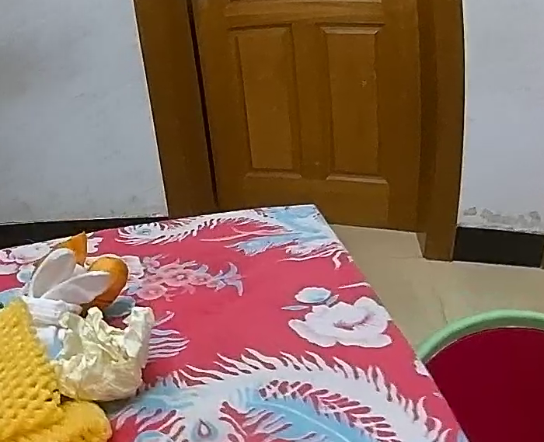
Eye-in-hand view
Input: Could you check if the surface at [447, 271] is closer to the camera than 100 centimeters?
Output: no
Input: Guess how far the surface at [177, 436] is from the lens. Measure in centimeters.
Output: 23.3 centimeters
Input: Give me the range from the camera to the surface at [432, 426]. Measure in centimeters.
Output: 23.1 centimeters
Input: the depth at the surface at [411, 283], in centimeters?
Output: 143.9 centimeters
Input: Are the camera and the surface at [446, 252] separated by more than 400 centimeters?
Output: no
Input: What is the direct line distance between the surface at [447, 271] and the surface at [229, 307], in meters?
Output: 1.298 meters
